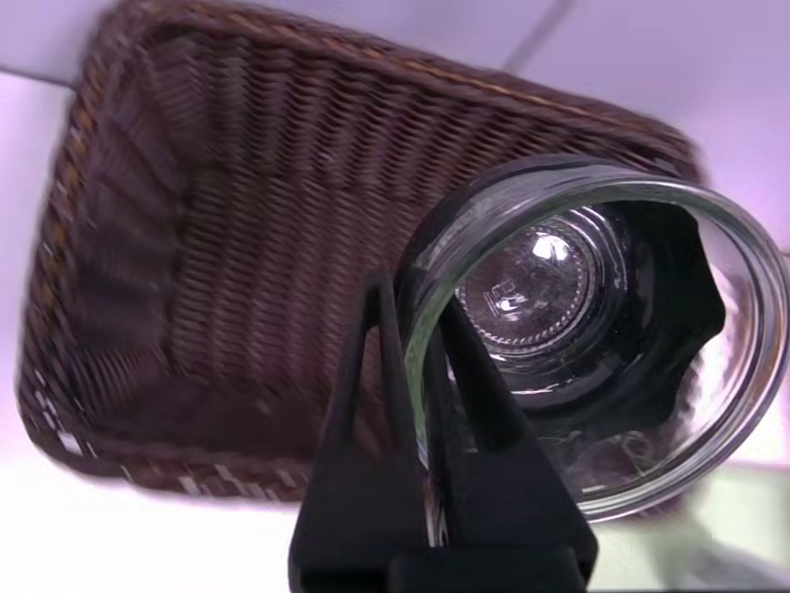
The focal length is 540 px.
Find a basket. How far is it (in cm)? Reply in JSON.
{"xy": [274, 135], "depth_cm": 29.4}
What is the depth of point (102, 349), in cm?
22.7
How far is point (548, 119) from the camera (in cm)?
26.2
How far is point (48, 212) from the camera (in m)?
0.200
